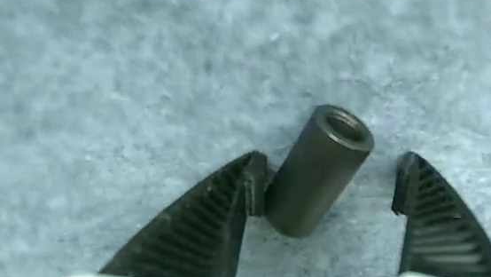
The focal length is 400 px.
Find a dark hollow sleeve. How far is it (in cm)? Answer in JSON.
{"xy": [316, 168], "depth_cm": 9.9}
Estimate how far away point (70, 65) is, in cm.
9.7
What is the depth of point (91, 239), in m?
0.128
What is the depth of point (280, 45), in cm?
9.8
